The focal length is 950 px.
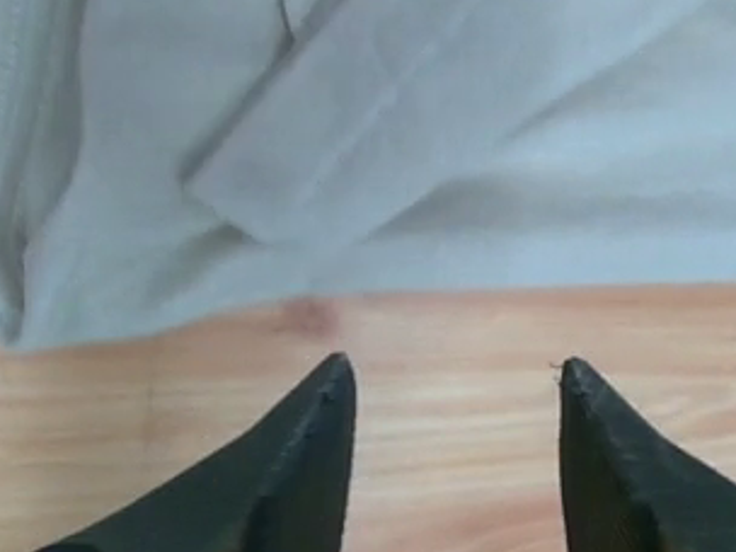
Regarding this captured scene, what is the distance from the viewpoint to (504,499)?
0.299 metres

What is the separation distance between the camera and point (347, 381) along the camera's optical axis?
0.471ft

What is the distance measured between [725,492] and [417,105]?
0.536 ft

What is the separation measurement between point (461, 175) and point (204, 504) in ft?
0.562

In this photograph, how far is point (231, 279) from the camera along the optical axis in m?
0.246

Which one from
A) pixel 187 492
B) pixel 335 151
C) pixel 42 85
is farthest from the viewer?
pixel 335 151

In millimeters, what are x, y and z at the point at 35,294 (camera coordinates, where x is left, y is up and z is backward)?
(79, -4, -234)

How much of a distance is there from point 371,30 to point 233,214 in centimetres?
5.7

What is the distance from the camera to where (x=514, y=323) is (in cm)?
27.4

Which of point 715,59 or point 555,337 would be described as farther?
point 555,337

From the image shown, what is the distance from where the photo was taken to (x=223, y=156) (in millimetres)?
232

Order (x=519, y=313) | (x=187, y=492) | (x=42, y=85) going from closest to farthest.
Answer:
1. (x=187, y=492)
2. (x=42, y=85)
3. (x=519, y=313)

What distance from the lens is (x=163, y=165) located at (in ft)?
0.753

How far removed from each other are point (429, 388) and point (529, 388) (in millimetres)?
32

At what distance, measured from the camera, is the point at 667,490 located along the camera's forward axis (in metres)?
0.091

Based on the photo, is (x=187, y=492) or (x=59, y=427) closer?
(x=187, y=492)

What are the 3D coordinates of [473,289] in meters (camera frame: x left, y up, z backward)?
(-0.030, -0.004, -0.265)

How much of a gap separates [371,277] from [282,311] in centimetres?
2.5

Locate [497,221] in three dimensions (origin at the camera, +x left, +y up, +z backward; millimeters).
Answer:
(-36, 15, -259)

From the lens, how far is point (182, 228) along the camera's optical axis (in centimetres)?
23.7

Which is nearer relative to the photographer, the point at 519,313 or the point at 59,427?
the point at 59,427

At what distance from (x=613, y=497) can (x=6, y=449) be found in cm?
19.7

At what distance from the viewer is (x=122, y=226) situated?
9.18 inches
